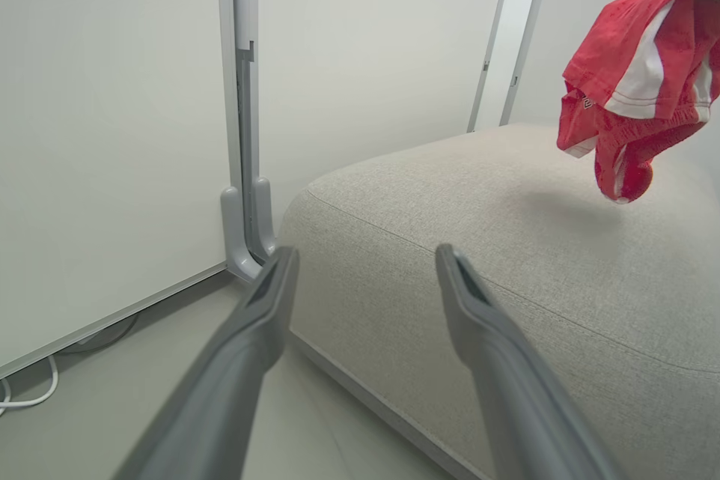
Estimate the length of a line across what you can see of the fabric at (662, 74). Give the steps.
True span: about 12.6 cm
Edges: (591, 29), (709, 105)
Apparent span = sqrt((709 - 591)^2 + (105 - 29)^2) = 140 px
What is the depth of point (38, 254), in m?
0.482
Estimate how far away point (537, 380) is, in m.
0.058
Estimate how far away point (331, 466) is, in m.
0.506
